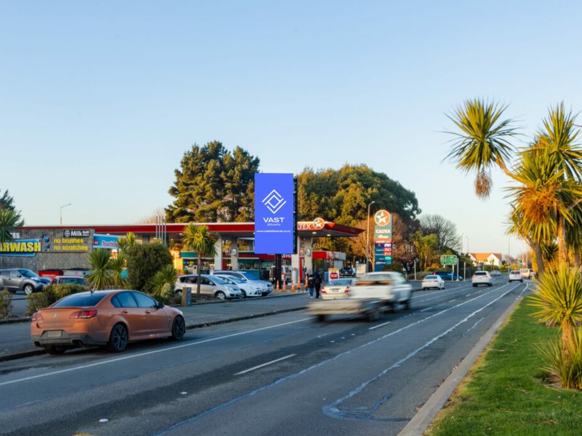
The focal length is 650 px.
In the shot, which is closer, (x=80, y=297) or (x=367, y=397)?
(x=367, y=397)

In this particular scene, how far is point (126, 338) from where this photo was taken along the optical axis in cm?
1532

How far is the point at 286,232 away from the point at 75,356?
32.1 meters

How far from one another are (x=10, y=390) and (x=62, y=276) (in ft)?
96.1

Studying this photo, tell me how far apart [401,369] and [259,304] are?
22.8 metres

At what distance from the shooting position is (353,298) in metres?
24.0

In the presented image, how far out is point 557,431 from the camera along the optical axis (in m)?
6.40

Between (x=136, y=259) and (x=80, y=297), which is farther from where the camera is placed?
(x=136, y=259)

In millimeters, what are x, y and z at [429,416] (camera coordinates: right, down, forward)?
(1585, 2275, 7426)

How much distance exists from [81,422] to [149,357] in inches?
240

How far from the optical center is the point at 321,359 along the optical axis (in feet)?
43.9

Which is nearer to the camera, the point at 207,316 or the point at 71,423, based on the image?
the point at 71,423

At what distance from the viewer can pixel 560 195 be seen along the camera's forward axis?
16.5m

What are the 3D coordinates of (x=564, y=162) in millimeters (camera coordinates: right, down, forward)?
(6991, -1414, 16471)

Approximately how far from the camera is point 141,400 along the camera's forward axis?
9.13 m

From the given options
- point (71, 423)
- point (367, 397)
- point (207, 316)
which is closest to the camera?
point (71, 423)

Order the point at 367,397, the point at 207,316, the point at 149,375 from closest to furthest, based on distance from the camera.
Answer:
the point at 367,397 < the point at 149,375 < the point at 207,316

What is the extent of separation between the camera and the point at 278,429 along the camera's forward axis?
24.4 ft

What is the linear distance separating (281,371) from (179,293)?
23.9m

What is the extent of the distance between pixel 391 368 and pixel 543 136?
8.19 m

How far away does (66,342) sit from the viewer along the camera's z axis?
14202 millimetres

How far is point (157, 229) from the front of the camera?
65334mm

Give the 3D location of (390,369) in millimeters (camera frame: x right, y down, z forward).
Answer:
(1823, 2790, 11942)
